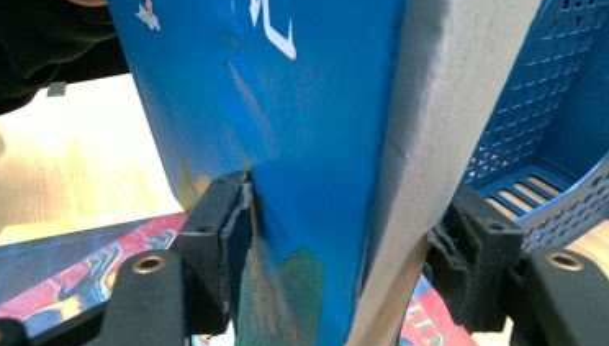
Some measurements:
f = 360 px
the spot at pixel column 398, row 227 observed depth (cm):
6.5
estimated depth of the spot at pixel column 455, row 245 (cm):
7.8
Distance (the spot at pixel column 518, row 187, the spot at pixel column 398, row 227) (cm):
35.2
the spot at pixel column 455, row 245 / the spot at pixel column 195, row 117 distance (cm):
10.8
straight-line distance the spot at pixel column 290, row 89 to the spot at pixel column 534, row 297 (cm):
5.7
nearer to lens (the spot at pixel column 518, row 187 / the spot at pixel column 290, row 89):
spot at pixel column 290, row 89
